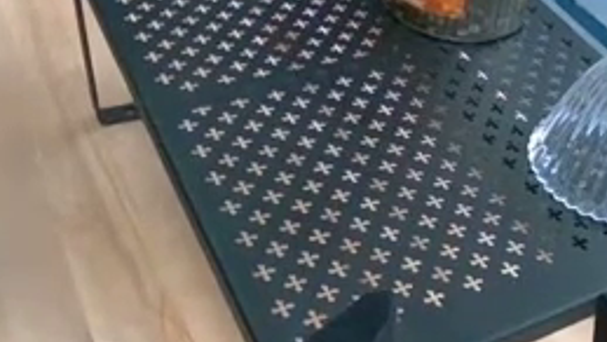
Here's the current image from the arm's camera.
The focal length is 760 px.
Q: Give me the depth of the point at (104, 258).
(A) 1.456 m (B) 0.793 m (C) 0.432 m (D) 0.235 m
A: C
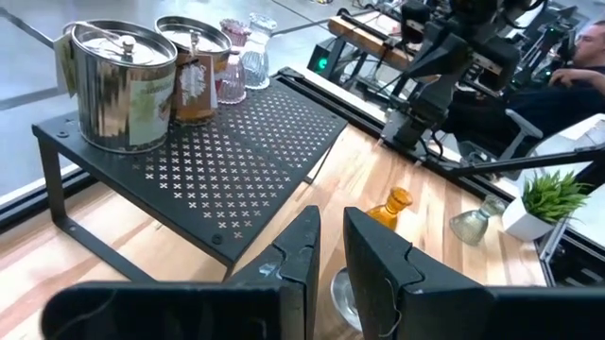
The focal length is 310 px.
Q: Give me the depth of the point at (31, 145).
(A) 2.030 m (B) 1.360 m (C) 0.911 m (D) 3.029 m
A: B
